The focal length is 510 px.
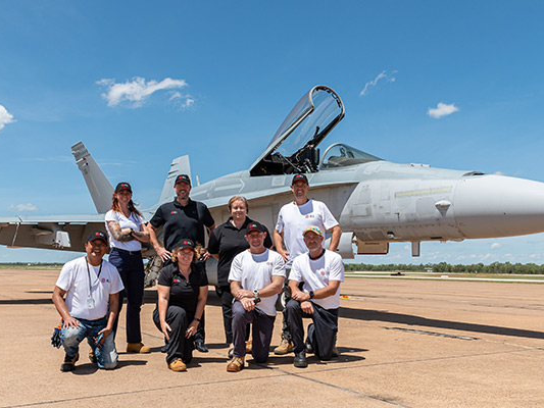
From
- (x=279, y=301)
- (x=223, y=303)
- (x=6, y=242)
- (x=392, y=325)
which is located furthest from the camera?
(x=6, y=242)

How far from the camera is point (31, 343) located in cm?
575

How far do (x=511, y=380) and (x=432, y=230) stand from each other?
3.59 meters

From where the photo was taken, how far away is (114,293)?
188 inches

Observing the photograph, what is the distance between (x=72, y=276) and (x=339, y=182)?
503 cm

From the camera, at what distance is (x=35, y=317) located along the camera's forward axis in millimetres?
8340

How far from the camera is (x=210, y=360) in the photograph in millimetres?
4873

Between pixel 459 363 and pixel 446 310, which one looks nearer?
pixel 459 363

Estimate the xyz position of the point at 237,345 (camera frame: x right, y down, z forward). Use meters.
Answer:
(-0.30, 1.23, 4.42)

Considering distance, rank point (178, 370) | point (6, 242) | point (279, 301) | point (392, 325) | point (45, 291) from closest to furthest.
point (178, 370), point (392, 325), point (279, 301), point (6, 242), point (45, 291)

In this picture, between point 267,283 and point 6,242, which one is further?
point 6,242

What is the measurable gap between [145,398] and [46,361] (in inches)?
71.2

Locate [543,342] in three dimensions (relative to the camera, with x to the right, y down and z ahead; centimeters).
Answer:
(324, 165, 606)

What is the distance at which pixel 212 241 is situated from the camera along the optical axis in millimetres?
5463

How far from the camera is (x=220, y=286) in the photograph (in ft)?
17.5

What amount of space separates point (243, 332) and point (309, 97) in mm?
5690

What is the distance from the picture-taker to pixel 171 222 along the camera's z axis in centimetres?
565

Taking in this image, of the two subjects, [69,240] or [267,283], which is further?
[69,240]

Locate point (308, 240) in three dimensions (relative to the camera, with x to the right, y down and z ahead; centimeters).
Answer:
(36, 35, 493)

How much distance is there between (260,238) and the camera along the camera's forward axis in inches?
189

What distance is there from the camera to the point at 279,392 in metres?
3.60

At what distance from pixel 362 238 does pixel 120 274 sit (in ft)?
13.9

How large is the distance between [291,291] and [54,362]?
2.31m
